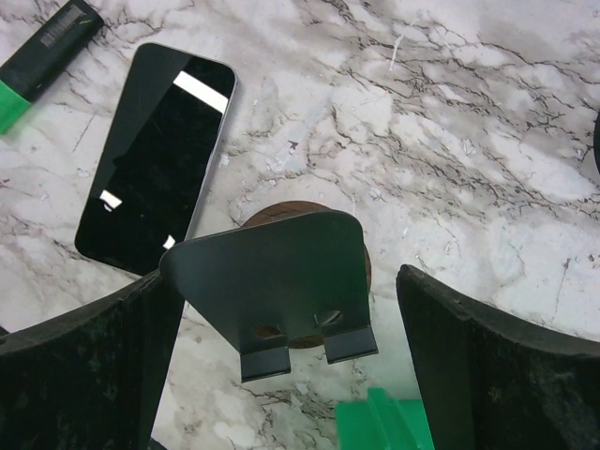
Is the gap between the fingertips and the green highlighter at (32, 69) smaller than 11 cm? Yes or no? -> No.
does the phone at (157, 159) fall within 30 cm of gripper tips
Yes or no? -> Yes.
